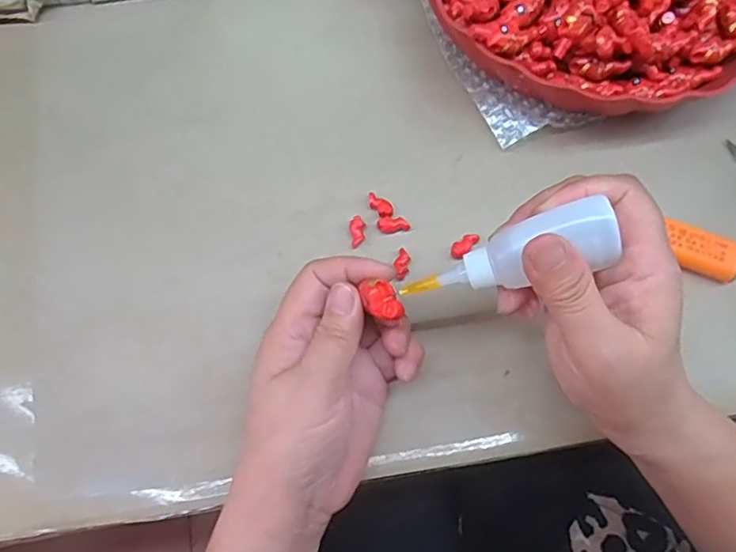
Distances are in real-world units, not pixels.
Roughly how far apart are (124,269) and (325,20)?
215 millimetres

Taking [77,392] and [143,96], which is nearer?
[77,392]

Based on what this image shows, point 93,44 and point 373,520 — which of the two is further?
point 373,520

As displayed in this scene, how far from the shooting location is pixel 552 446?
30.1 cm

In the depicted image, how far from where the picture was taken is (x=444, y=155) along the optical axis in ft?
1.172

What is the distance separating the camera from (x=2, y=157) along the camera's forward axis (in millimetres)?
350

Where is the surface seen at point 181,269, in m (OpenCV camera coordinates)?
(-0.104, -0.004, 0.322)

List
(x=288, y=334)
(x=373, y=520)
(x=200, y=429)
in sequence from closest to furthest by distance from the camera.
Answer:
(x=288, y=334), (x=200, y=429), (x=373, y=520)

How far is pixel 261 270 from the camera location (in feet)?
1.065

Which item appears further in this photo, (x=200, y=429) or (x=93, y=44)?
(x=93, y=44)

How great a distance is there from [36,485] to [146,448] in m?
0.054

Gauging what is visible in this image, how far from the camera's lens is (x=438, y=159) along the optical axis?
35.7 cm

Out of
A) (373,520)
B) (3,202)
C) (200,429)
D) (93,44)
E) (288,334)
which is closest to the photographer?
(288,334)

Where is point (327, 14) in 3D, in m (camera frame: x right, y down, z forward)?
(-0.028, -0.180, 0.398)

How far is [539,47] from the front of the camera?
1.092 feet

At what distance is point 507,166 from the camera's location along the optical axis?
34.9 centimetres

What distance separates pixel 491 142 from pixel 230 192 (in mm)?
161

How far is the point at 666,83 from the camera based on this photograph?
14.08 inches

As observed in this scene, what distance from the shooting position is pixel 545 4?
348mm

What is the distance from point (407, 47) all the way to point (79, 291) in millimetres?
255

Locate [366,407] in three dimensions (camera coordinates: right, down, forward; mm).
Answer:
(-1, 65, 287)

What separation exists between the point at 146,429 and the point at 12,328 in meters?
0.095

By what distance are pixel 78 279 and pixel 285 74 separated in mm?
181
